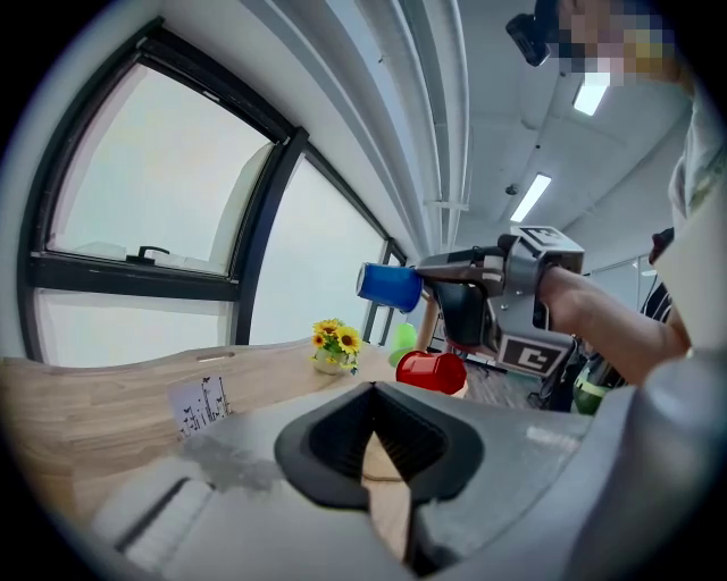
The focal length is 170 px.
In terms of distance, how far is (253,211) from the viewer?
25.82 inches

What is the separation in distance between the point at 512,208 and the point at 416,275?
3873 mm

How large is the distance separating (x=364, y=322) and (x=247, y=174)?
6.268ft

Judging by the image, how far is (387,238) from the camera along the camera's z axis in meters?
2.170

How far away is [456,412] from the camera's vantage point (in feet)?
0.198

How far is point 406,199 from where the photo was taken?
5.158 ft

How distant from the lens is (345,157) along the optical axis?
0.873 m

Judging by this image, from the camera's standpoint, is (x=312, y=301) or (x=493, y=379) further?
(x=493, y=379)

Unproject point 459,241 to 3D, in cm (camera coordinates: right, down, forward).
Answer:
(200.5, -119.6, 345.2)

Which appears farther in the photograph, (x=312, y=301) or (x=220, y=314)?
(x=312, y=301)

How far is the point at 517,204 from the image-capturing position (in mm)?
2308

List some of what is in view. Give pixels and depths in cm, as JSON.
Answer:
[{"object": "red cup", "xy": [432, 371], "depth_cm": 18.3}]

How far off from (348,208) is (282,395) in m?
1.407

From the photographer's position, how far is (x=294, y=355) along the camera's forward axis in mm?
580

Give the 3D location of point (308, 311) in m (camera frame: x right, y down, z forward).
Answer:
(-0.455, 0.125, 1.241)

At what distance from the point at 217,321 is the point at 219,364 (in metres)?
0.428

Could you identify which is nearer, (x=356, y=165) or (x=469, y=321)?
(x=469, y=321)

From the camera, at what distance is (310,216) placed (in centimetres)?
104.3
